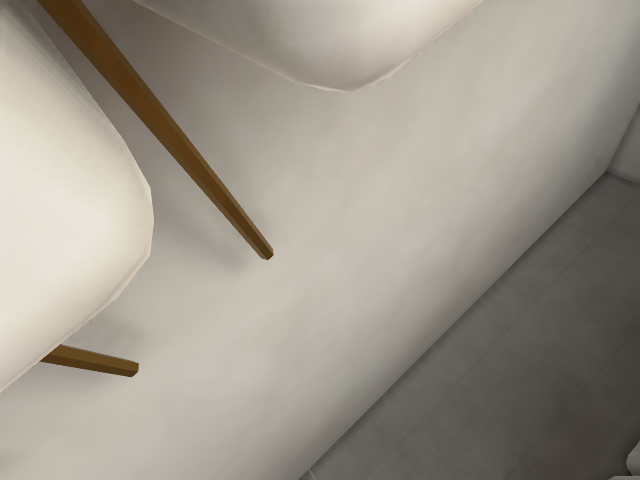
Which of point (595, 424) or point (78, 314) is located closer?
point (78, 314)

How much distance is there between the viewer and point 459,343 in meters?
1.456

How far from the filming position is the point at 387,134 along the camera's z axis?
558 millimetres

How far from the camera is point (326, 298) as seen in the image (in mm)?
727

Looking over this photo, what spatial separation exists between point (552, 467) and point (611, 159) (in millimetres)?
1318

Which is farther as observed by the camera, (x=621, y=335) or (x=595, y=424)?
(x=621, y=335)

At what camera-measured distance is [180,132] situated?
0.294 metres

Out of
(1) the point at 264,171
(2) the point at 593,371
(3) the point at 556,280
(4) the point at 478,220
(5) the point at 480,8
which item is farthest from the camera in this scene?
(3) the point at 556,280

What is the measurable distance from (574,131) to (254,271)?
110.4 cm

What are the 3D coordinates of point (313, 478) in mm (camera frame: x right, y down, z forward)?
(-25, 908, 1354)

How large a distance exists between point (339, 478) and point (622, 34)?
5.354ft

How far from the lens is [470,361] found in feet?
4.619

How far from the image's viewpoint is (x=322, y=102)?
1.466ft

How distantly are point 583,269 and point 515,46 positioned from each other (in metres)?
1.200

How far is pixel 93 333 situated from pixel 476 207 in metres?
0.886

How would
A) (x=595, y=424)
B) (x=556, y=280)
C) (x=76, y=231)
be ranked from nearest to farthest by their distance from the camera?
1. (x=76, y=231)
2. (x=595, y=424)
3. (x=556, y=280)

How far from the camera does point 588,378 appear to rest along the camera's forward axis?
4.151 ft

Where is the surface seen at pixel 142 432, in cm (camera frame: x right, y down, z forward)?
(-29.8, 32.3, 59.7)

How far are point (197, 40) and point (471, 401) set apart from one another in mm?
1451

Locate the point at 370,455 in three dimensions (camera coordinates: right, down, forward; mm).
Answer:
(190, 811, 1338)

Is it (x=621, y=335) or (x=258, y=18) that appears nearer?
(x=258, y=18)

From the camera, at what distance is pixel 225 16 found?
2.75 inches

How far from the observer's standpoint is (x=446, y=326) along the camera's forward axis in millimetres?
1458
